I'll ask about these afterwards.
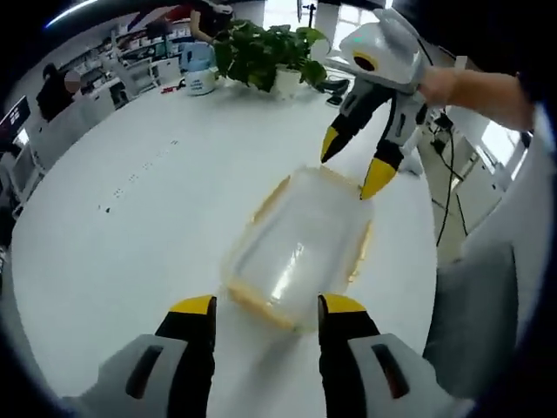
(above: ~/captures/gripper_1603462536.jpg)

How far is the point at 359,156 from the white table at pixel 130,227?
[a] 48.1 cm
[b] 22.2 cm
a
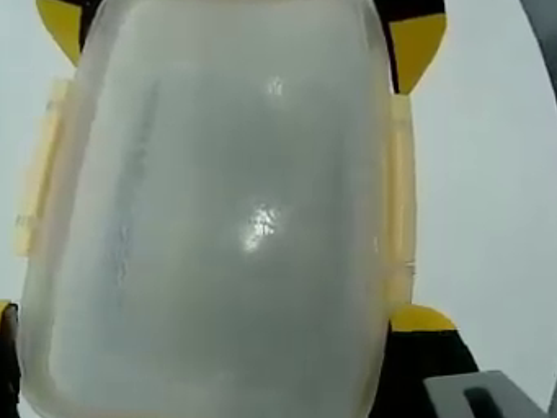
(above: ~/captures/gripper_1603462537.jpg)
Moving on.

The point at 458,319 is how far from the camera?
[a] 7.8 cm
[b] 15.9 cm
b
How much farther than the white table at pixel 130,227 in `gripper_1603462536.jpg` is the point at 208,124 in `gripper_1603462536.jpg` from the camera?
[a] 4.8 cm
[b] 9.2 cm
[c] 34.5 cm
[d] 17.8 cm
d
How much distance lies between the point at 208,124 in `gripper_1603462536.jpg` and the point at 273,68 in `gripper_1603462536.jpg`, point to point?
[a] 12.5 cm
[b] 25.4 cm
b
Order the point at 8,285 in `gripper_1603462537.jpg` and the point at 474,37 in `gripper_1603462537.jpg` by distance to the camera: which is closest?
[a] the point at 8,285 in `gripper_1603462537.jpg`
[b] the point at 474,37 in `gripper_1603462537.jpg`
a
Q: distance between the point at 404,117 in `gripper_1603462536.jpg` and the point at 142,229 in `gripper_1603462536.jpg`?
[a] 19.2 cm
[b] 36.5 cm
b
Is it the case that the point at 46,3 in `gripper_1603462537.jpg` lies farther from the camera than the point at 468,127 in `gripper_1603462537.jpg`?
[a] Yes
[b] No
b
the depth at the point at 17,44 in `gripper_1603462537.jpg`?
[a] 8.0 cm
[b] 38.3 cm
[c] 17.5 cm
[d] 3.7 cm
c
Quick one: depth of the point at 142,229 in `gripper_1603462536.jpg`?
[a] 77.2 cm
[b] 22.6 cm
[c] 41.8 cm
b
